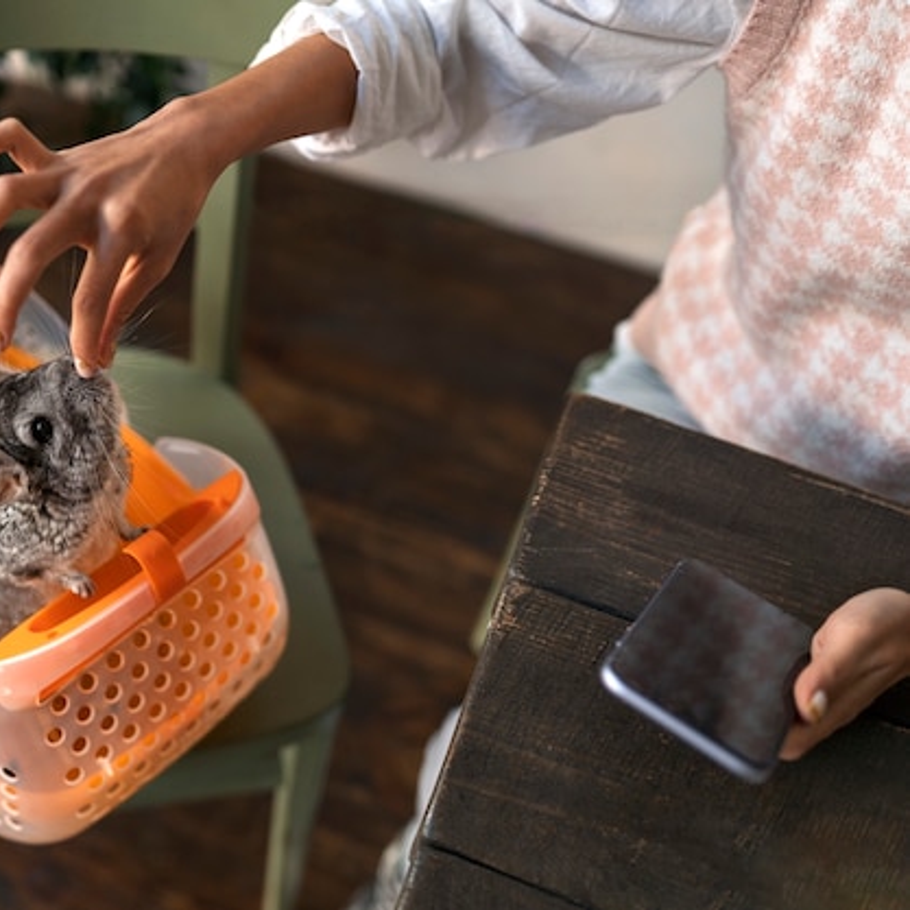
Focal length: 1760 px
Can I get the width of the black smartphone, in inches? No need to be exact. Answer: Just about 3 in.
Is the black smartphone nearer to the camera than the chinchilla, or the other way round? Answer: The black smartphone is nearer the lens.
